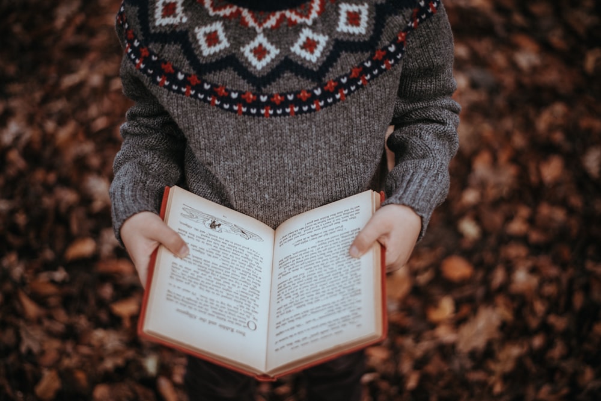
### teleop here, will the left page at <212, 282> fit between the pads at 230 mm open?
Yes.

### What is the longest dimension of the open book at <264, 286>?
233 mm.

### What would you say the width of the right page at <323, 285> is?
108 mm.

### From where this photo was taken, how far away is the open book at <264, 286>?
656 mm.

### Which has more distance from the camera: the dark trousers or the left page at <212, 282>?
The dark trousers.

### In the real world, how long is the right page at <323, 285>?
167 mm.

